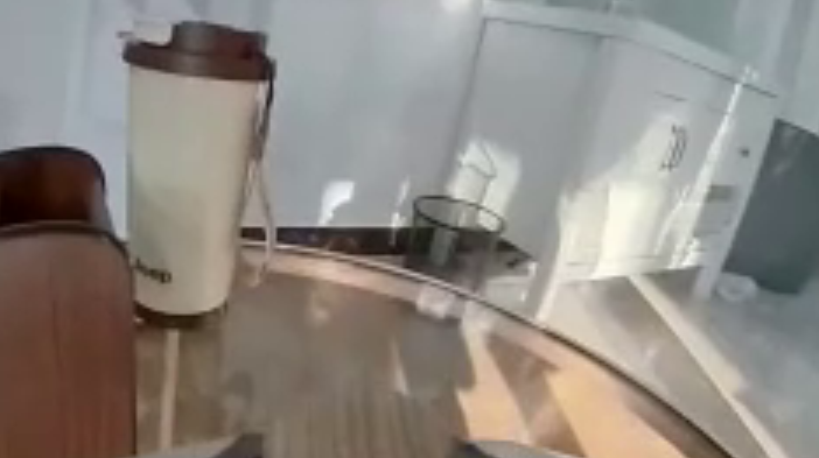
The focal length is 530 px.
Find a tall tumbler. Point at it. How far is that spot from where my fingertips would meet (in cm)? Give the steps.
Where the fingertips would meet: pixel (383, 424), depth ≈ 11.0 cm
Tall tumbler: pixel (201, 169), depth ≈ 29.3 cm
Ahead = object depth - fingertip depth = 29.3 - 11.0 = 18.3 cm
Right of the fingertips ≈ -9.1 cm
Down from the fingertips ≈ -6.0 cm
Straight-line distance = sqrt(ahead^2 + right^2 + down^2) = sqrt(18.3^2 + (-9.1)^2 + (-6.0)^2) = 21.3 cm
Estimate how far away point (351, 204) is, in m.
1.49
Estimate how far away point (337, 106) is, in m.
1.37
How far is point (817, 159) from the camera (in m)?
1.59
